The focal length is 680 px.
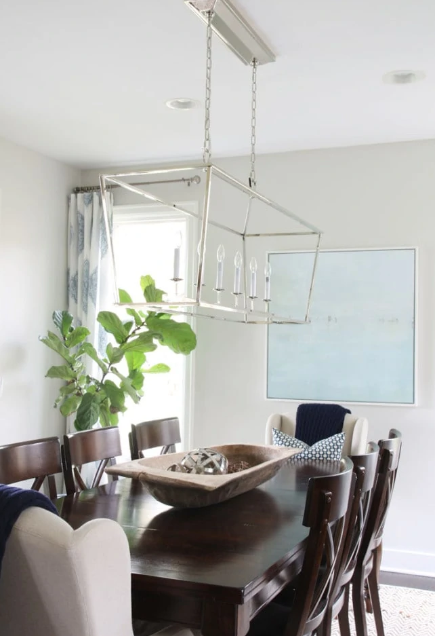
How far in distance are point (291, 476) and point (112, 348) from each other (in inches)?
78.8

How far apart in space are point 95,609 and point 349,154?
3.90 meters

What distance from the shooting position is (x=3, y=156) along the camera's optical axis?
4.62 meters

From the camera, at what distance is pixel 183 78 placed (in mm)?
3571

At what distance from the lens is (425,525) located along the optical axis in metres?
4.37

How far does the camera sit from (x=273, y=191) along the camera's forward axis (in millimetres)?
4914

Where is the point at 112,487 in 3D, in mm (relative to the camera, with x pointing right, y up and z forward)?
(-440, -705, 2851)

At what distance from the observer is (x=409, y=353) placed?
4.46 m

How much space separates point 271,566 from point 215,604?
8.5 inches

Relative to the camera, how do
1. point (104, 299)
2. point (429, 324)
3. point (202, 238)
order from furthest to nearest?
point (104, 299) > point (429, 324) > point (202, 238)

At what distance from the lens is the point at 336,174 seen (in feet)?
15.5

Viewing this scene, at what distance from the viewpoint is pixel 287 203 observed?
4.85 meters

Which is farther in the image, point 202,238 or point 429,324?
point 429,324

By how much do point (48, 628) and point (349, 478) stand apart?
995 mm

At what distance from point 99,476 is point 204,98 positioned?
2.14 m

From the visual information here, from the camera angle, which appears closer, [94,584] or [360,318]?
[94,584]

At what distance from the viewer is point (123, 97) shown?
3.85m

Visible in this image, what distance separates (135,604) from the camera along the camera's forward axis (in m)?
1.77

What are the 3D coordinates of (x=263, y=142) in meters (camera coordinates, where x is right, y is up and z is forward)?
(0.31, 1.20, 4.67)

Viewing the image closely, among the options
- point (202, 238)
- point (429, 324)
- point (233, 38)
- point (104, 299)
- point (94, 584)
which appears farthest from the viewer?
point (104, 299)

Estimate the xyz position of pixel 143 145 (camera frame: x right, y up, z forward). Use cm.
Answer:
(-52, 122, 482)

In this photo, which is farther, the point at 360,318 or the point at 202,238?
the point at 360,318

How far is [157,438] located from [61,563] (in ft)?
7.20
